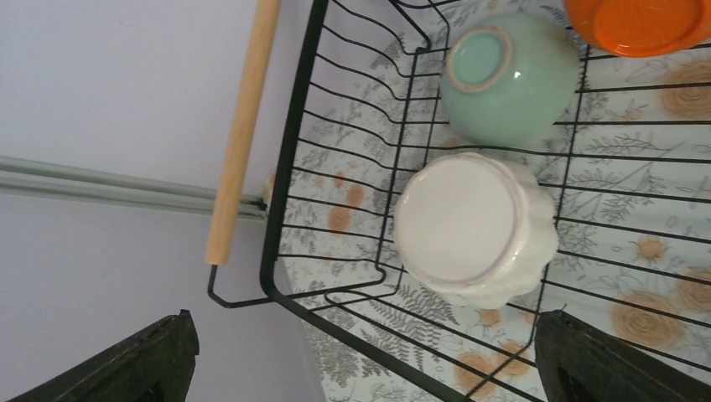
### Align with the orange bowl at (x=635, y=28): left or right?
right

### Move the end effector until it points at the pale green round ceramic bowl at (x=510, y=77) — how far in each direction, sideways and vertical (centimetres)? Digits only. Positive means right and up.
(+11.2, +4.0)

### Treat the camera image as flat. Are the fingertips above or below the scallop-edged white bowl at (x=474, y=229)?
below

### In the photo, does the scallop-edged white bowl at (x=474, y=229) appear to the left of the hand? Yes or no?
no

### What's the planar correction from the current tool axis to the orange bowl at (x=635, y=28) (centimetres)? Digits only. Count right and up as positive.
(+16.8, +7.4)

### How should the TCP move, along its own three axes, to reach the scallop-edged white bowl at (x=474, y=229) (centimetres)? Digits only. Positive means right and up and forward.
(+8.9, -7.1, +17.9)

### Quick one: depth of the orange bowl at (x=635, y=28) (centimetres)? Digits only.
22.2

